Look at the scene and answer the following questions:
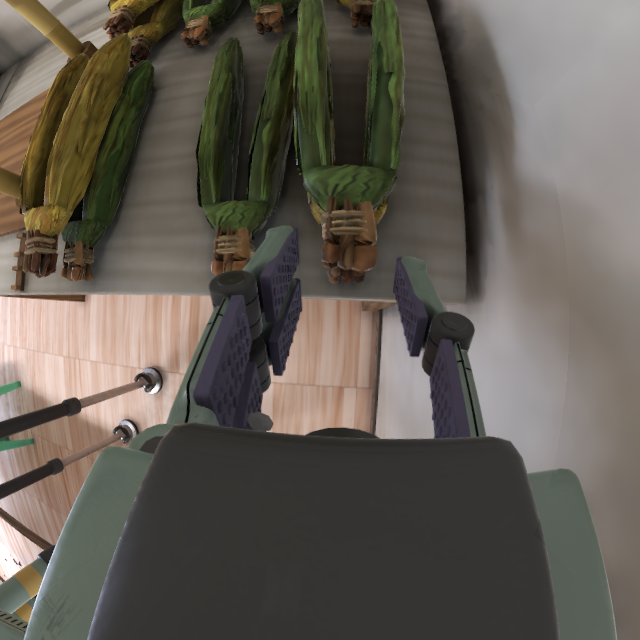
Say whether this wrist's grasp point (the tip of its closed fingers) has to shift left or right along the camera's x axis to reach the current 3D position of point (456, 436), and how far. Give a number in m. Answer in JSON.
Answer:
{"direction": "right", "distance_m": 0.019}

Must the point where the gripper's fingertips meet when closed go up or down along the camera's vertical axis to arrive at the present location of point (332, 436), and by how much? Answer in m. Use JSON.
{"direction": "down", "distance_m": 0.022}

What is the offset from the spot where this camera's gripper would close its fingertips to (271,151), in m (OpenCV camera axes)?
(-0.043, -0.100, 0.056)

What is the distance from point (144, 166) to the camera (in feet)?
0.791

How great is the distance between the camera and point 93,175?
19.8 cm

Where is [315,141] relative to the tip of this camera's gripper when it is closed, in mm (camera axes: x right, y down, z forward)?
(-13, -77, 9)

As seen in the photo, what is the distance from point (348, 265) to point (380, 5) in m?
0.185

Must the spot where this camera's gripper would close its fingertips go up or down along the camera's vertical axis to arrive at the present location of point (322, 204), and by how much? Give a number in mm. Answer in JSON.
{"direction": "up", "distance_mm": 47}

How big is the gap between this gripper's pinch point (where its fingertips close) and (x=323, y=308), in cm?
83.8

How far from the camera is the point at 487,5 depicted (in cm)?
12.5

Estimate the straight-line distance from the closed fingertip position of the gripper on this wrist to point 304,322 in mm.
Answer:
844

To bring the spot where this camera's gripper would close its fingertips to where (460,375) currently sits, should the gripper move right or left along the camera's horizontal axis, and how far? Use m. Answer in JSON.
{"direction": "right", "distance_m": 0.027}

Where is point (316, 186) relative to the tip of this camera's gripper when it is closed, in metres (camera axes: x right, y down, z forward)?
(-0.013, -0.054, 0.017)

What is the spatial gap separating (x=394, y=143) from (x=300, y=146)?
0.048m

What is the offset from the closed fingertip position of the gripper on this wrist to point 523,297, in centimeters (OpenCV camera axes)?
(10.5, -0.1, 2.3)

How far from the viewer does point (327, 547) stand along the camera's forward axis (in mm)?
16

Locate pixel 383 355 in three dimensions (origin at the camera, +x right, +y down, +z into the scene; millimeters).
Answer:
(166, 93, 816)

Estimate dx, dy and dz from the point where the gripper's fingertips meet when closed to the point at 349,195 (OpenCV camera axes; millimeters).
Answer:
(3, -48, 14)

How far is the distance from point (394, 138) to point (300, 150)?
0.048m

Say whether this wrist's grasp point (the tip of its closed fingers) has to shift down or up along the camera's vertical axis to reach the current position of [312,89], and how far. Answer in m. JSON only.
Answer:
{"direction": "up", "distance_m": 0.109}
